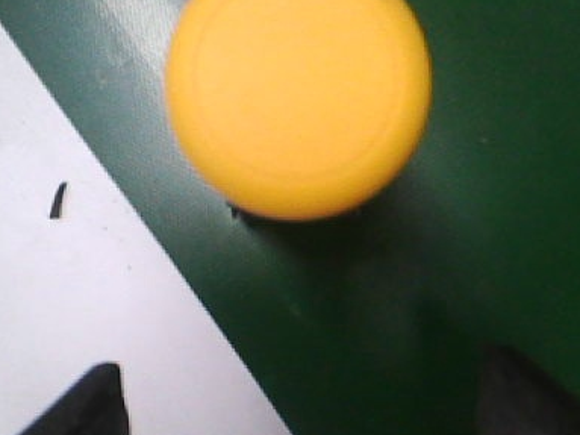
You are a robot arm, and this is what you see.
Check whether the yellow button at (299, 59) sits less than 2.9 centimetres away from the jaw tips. Nope.
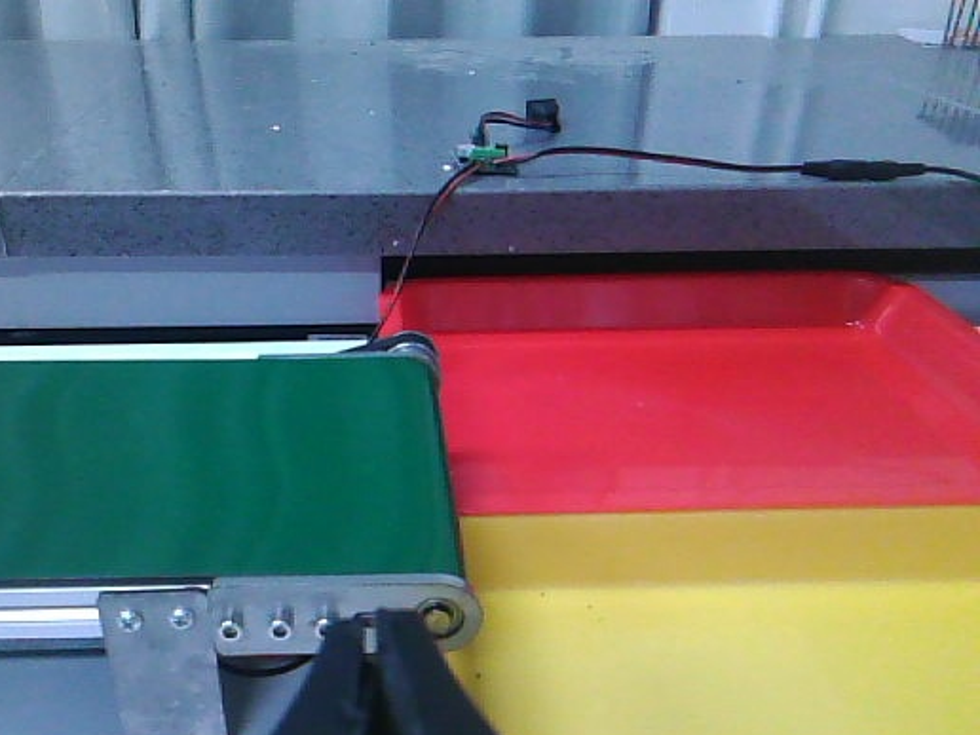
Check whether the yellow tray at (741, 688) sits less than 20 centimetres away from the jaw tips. Nope.
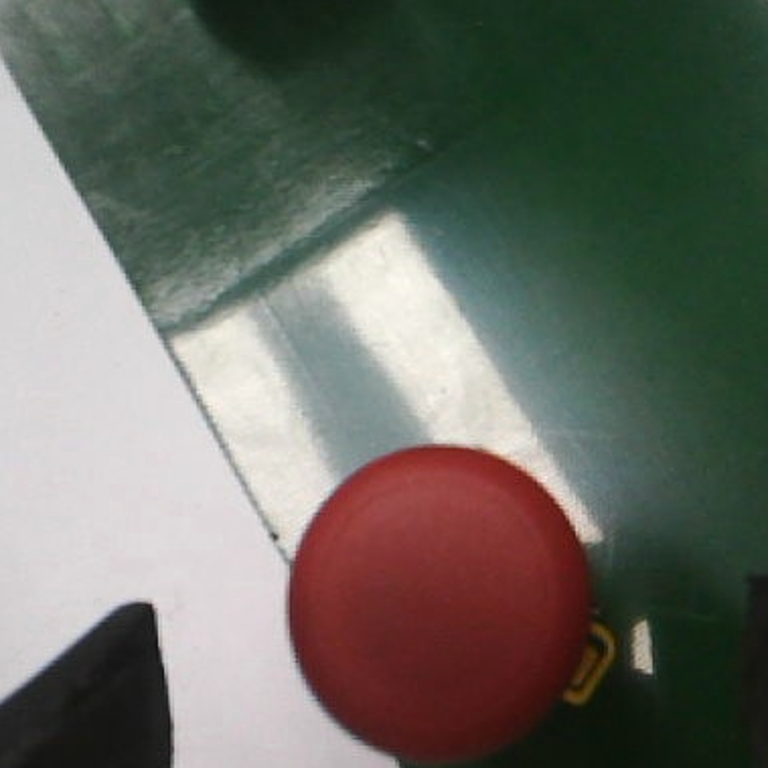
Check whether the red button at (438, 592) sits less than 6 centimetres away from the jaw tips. Yep.
